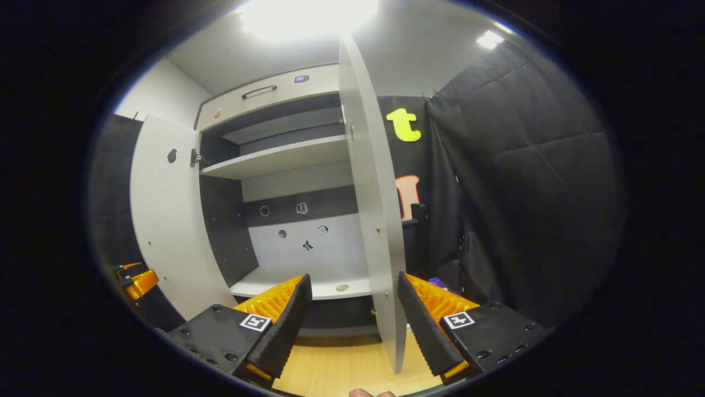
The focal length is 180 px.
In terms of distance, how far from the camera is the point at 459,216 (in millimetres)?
904

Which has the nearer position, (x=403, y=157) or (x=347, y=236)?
(x=347, y=236)

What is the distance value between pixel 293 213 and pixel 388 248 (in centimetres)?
51.0

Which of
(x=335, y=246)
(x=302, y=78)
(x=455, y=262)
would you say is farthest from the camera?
(x=455, y=262)

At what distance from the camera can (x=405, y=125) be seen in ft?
3.235

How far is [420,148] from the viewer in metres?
0.981

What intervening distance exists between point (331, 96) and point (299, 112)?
0.122 metres

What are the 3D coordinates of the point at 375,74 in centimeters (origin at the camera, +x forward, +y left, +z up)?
(101.1, -16.4, 110.3)

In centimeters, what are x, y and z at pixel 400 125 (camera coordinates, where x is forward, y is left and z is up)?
(98.3, -28.8, 53.8)

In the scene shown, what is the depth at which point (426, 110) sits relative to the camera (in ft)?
3.314

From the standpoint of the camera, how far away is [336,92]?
381mm

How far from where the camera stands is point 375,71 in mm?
1003

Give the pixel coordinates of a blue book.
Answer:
(438,284)

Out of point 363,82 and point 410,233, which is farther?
point 410,233

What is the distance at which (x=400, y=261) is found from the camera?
0.141 metres

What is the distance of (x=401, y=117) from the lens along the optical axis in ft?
3.251

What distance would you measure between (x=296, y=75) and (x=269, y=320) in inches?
23.88

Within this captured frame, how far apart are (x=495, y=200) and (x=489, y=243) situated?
0.258 m
